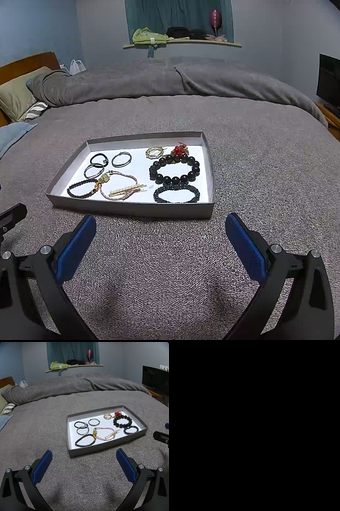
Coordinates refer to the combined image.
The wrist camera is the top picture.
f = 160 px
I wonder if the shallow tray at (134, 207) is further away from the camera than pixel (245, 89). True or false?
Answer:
false
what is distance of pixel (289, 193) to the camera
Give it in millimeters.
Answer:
Pixel (289, 193) sits about 229 mm away.
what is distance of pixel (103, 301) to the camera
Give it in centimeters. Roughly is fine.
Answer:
I'd estimate 13 cm.
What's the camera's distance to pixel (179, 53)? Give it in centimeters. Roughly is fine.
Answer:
Its depth is about 177 cm.
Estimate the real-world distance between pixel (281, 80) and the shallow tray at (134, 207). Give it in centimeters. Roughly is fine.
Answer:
Roughly 272 cm.
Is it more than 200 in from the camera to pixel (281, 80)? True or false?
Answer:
false
